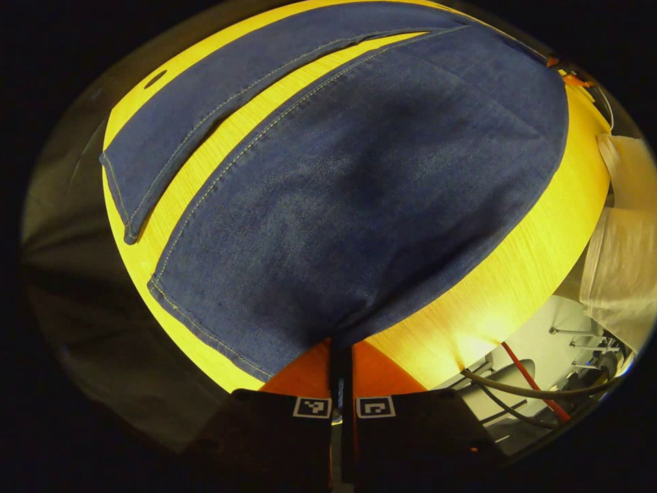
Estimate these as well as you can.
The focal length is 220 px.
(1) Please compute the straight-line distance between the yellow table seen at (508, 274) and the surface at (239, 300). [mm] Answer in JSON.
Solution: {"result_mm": 195}
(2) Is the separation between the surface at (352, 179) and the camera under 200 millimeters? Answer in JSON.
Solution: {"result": true}
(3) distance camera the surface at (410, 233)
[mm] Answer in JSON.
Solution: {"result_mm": 125}
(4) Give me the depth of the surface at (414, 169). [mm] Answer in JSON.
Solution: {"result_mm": 118}
